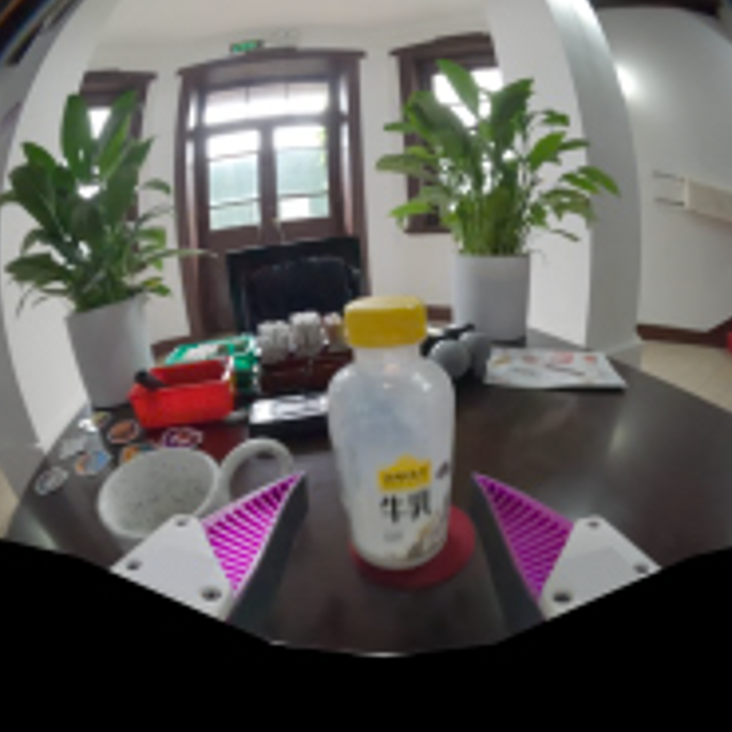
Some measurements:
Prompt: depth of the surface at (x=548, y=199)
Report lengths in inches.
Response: 23.5 inches

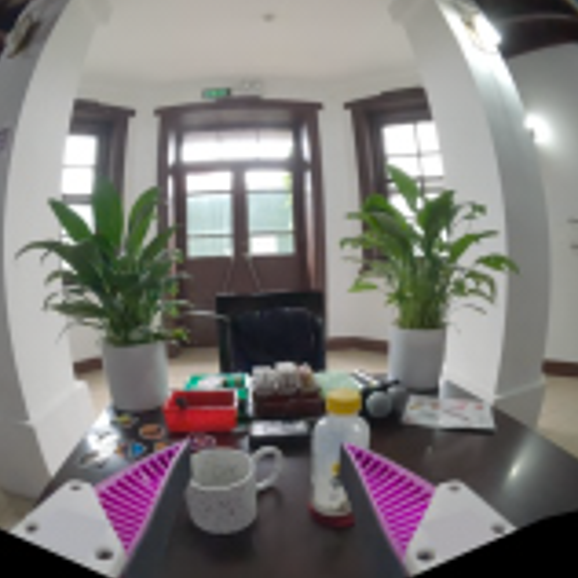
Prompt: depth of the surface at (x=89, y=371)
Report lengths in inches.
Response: 113.0 inches

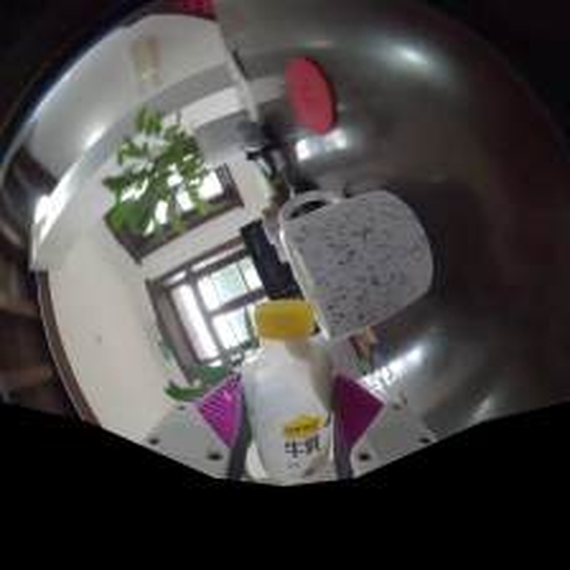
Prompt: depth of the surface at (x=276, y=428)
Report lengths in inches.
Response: 4.1 inches

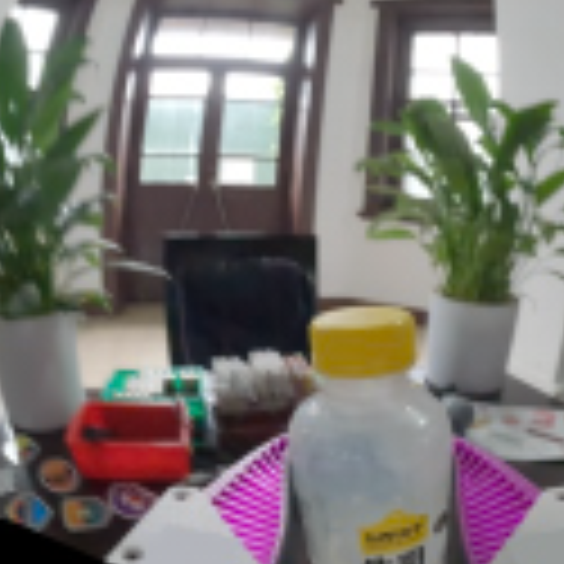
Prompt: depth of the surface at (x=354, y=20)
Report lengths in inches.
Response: 118.4 inches

